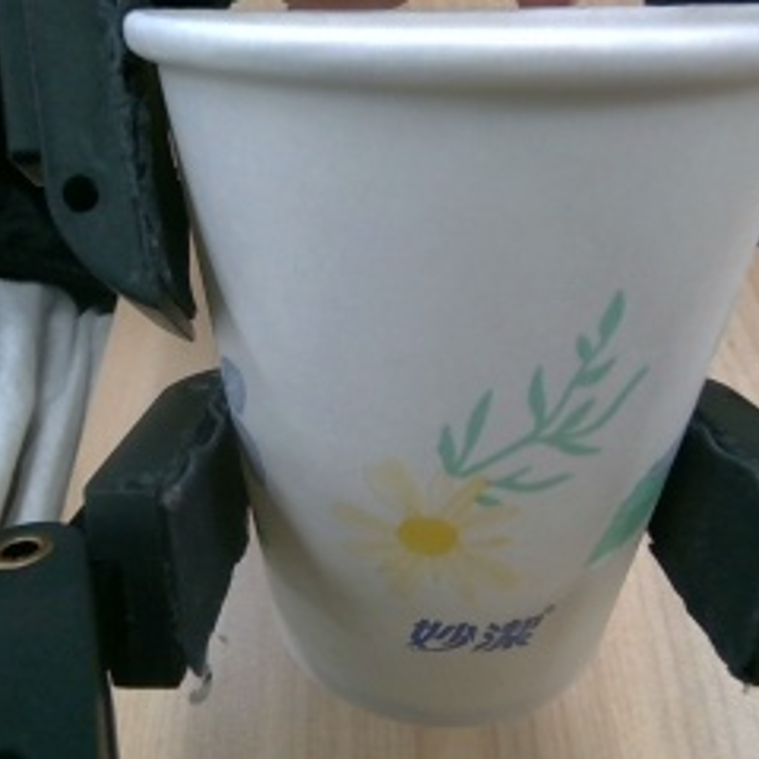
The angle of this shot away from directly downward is 37°.
